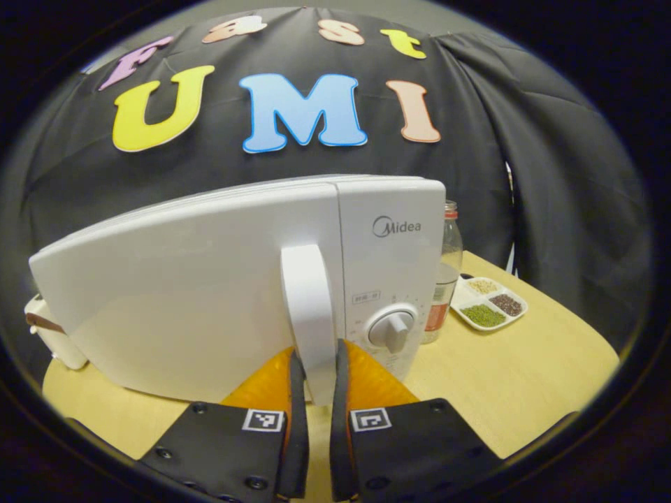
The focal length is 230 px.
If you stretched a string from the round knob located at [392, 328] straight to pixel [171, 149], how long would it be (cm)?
About 67.3 cm

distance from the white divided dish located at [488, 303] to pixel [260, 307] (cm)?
About 40.6 cm

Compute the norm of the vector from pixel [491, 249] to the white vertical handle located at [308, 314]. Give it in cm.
About 92.2 cm

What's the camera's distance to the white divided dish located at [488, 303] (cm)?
About 33.8 cm

